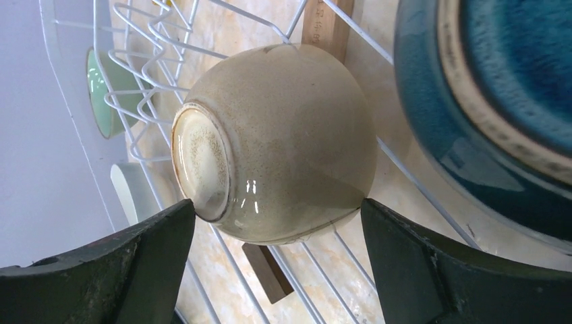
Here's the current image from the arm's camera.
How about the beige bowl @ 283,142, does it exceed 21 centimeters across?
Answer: No.
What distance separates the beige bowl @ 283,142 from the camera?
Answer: 4.6 inches.
